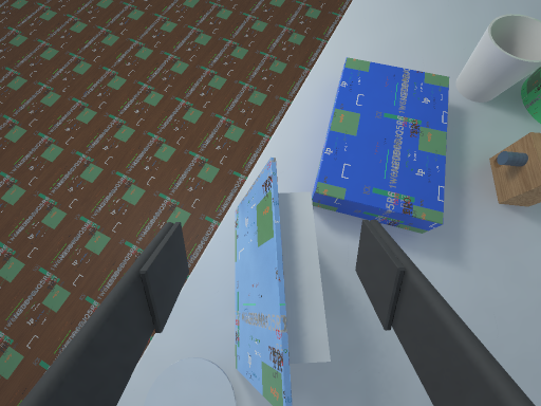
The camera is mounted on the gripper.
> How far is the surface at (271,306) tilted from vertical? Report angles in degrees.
20 degrees
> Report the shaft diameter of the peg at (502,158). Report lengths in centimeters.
1.6 centimetres
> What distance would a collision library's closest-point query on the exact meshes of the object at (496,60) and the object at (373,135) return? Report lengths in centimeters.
3.9 centimetres
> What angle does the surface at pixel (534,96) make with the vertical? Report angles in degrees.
4 degrees
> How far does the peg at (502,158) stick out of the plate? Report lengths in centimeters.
2.2 centimetres
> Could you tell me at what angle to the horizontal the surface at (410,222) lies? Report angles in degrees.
89 degrees
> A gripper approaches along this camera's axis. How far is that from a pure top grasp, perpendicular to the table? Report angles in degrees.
21 degrees
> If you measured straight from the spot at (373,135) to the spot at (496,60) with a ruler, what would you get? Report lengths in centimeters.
18.3 centimetres
